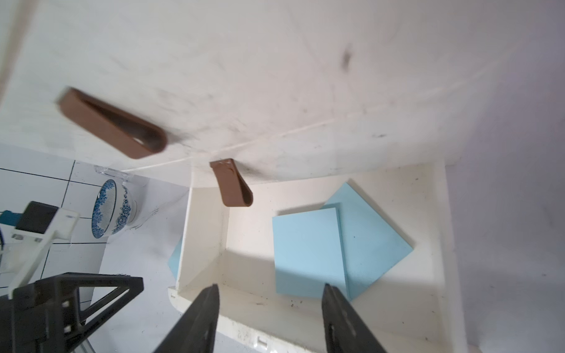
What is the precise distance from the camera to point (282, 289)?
229 millimetres

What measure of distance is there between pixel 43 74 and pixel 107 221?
54.2cm

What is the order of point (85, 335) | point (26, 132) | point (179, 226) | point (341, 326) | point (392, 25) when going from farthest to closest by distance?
point (179, 226) > point (85, 335) > point (26, 132) > point (341, 326) > point (392, 25)

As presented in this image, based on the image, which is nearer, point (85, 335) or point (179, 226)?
point (85, 335)

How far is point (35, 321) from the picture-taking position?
0.512 ft

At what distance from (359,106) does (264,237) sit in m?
0.213

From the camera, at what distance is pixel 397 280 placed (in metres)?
0.191

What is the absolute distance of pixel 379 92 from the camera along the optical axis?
0.069 meters

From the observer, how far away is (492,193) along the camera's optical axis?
0.175m

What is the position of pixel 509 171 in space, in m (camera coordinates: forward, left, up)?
(0.173, -0.175, 0.003)

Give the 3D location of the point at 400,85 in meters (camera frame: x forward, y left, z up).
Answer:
(0.066, -0.036, 0.026)

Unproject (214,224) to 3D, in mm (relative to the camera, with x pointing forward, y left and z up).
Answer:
(270, 90, -60)

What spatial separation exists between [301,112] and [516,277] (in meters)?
0.198

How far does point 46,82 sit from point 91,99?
0.041 ft

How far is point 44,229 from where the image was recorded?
189 millimetres

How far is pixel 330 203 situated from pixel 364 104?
159 millimetres

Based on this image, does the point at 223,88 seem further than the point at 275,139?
No

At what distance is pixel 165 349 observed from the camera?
58 mm

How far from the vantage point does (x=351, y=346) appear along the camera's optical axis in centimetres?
6.5

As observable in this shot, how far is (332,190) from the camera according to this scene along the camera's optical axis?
0.229 m

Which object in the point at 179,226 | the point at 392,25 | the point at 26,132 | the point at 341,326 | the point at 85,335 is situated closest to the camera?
the point at 392,25

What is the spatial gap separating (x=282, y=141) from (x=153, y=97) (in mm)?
59

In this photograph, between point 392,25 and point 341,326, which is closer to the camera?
point 392,25
